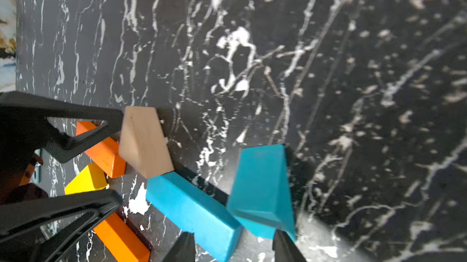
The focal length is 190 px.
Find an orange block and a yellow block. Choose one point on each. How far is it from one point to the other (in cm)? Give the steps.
Orange block: pixel (131, 253), depth ≈ 18.7 cm
Yellow block: pixel (90, 181), depth ≈ 22.3 cm
Offset across the image ≈ 9.0 cm
Depth offset = 22.3 - 18.7 = 3.6 cm
Total distance = sqrt(offset across the image^2 + depth offset^2) = sqrt(9.0^2 + 3.6^2) = 9.7 cm
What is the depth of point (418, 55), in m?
0.085
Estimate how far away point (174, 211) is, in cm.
14.8
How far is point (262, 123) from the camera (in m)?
0.124
